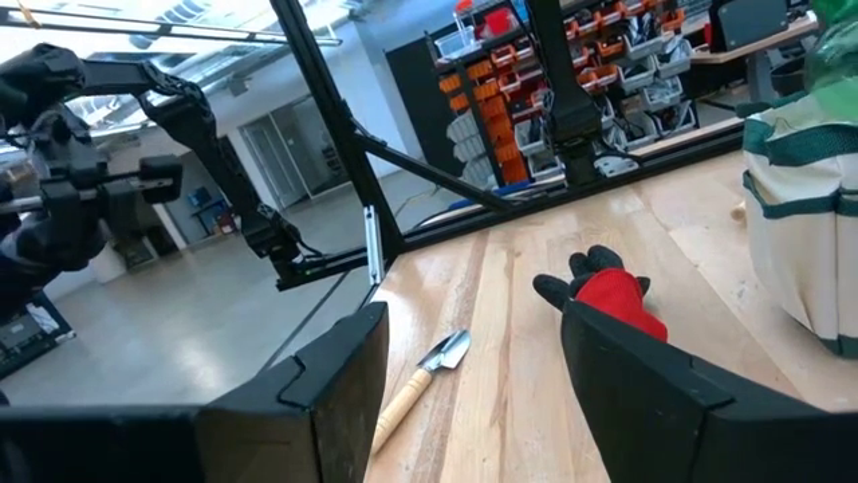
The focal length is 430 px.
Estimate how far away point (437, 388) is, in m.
0.409
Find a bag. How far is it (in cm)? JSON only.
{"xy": [799, 179], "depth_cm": 25.4}
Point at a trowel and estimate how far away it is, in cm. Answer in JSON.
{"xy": [445, 356], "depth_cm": 44.5}
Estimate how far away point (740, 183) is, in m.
0.551
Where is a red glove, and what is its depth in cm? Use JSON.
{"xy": [606, 287], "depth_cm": 33.3}
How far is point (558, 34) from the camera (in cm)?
62.1
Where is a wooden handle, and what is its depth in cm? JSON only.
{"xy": [394, 413], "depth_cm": 38.1}
